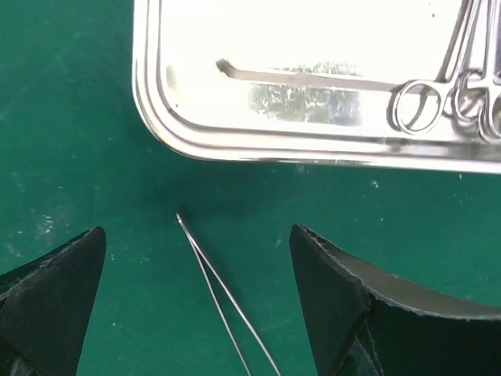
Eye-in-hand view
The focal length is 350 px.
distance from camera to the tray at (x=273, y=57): 0.18 meters.
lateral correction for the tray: Right.
